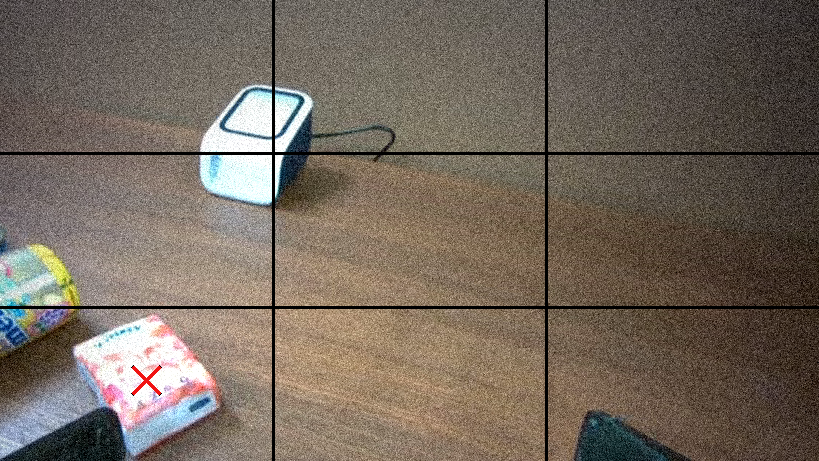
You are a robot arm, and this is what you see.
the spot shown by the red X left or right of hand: left
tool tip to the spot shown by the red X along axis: 0.13 metres
